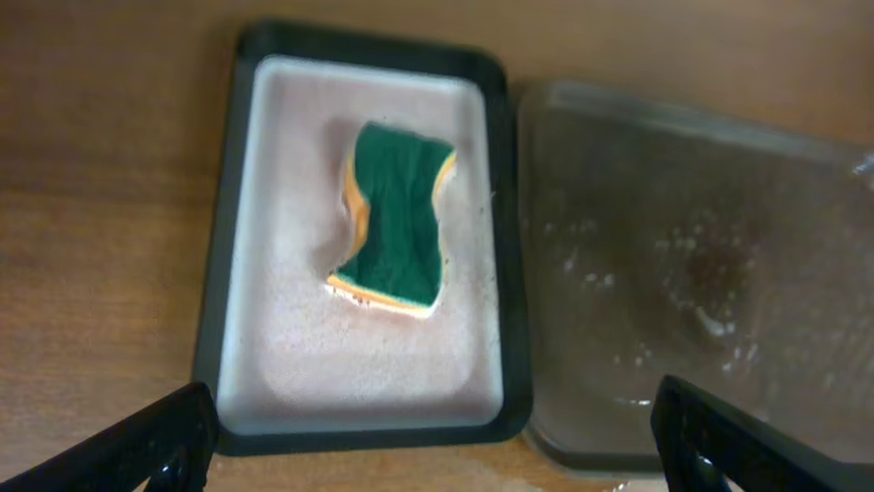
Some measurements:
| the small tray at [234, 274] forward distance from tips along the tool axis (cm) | 16.7 |
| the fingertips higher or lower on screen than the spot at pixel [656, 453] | higher |
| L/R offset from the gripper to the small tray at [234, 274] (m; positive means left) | 0.126 |
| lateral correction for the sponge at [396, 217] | left |
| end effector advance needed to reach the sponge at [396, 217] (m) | 0.191 |
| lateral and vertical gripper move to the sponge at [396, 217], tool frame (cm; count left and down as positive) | 2.6, 3.6 |
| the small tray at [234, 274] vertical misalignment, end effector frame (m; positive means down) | 0.063 |
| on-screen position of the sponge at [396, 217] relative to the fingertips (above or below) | above |
